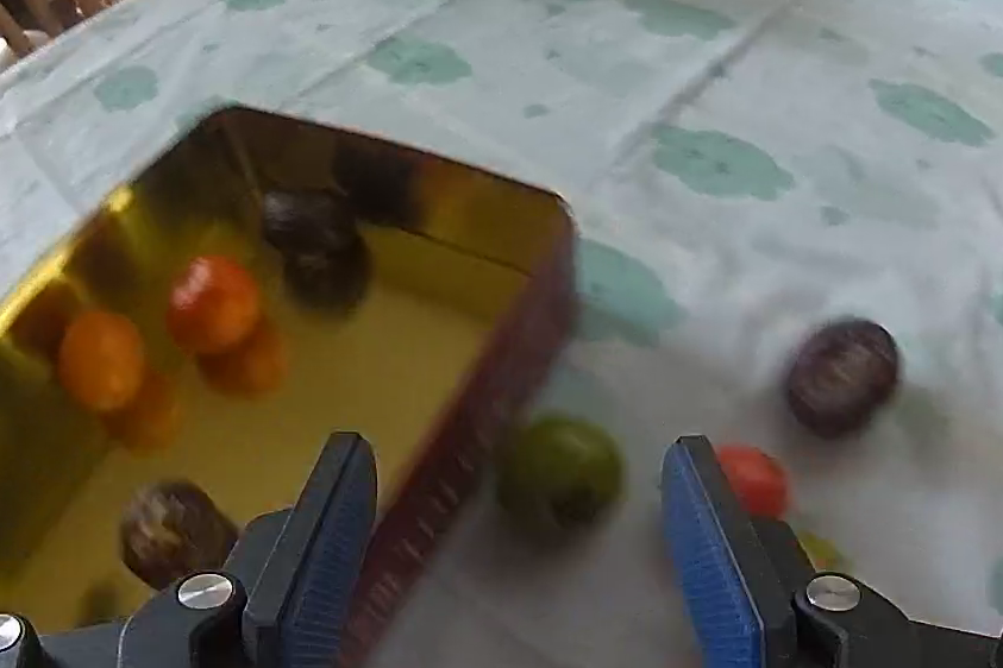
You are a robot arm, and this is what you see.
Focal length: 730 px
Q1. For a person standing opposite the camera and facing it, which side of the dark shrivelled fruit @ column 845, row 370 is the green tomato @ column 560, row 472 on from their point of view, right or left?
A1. right

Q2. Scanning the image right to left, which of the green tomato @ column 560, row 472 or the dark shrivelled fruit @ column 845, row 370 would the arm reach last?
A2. the green tomato

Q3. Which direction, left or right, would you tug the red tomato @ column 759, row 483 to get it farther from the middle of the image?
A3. right

